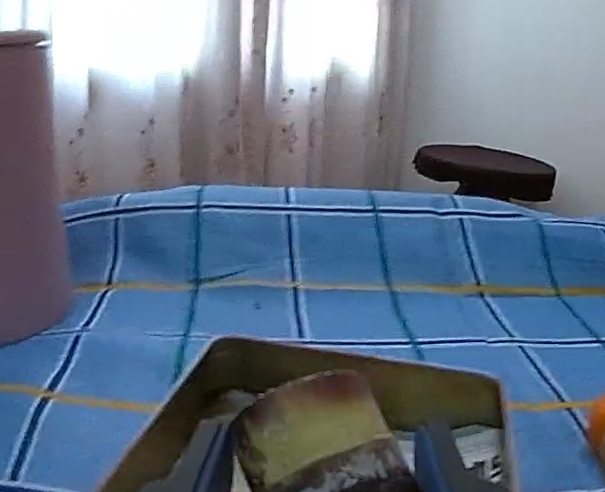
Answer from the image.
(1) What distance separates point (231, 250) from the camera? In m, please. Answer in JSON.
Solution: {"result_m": 0.452}
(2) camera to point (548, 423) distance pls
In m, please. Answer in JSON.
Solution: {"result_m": 0.279}
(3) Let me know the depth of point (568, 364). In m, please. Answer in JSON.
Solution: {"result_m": 0.338}
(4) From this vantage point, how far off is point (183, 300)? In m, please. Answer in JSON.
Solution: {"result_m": 0.407}
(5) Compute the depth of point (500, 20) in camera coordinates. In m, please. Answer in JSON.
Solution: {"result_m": 2.330}
